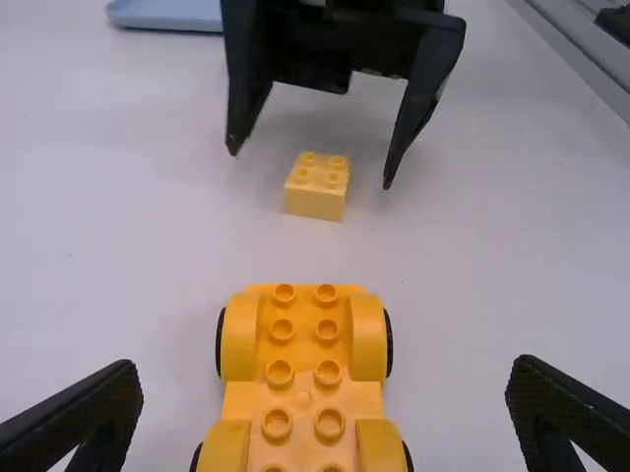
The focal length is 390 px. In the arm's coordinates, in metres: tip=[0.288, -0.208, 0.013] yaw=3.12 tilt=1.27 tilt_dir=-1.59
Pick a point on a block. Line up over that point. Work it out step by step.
Block: at (317, 188)
Where the gripper would land: (326, 426)
Gap right in the image ≈ -0.005 m
Gap up in the image ≈ 0.120 m
Image right, in the arm's axes = (cos(yaw), sin(yaw)) = (cos(3.12), sin(3.12)) = (-1.000, 0.022)
Image up, in the arm's axes = (-sin(yaw), cos(yaw)) = (-0.022, -1.000)
Move = gap right * image right + gap up * image up = -0.005 * (-1.000, 0.022) + 0.120 * (-0.022, -1.000) = (0.002, -0.120) m
Target = tip + move = (0.288, -0.208) + (0.002, -0.120) = (0.290, -0.328) m
Distance to move = sqrt(0.002^2 + (-0.120)^2) = 0.120 m
Lined up before the move (within 0.02 m)? 0.120 >= 0.02, so no
